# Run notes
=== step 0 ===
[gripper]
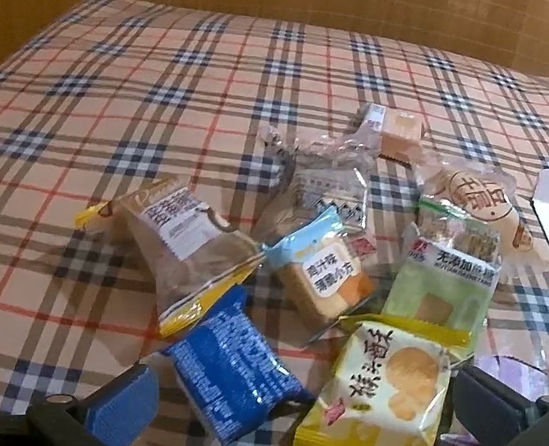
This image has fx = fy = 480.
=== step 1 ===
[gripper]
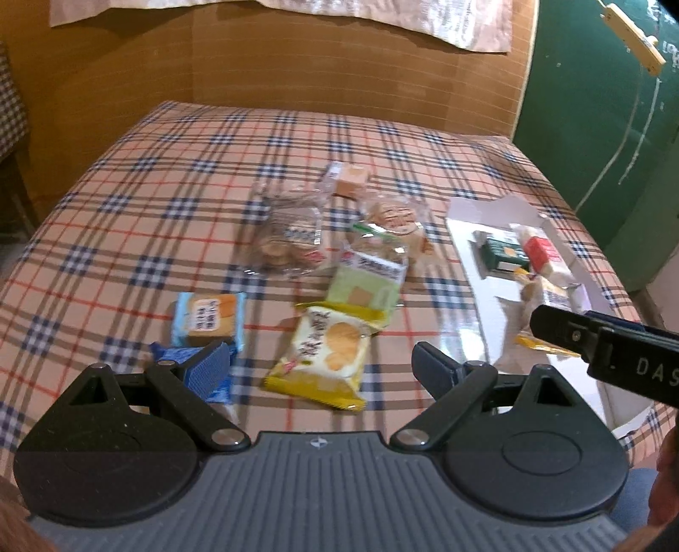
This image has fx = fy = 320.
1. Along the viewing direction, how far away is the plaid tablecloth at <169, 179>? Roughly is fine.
Approximately 38 centimeters.
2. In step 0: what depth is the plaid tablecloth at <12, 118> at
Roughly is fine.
Approximately 37 centimeters.
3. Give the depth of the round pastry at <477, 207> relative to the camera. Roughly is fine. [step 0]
Approximately 28 centimeters.
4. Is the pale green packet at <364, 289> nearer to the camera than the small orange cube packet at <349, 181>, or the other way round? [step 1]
The pale green packet.
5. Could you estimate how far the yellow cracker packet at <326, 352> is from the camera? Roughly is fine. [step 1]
Approximately 23 centimeters.
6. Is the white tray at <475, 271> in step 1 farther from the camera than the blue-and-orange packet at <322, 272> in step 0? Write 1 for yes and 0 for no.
1
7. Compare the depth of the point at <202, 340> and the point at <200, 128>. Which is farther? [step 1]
The point at <200, 128>.
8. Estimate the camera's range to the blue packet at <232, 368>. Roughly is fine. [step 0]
Approximately 20 centimeters.
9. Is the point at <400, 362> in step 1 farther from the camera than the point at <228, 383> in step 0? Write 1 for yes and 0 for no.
1
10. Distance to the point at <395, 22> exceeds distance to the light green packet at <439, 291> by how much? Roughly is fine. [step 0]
Approximately 56 centimeters.
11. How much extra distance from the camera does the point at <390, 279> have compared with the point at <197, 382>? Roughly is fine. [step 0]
Approximately 10 centimeters.
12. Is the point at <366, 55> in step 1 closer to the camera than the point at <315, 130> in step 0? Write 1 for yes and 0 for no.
0
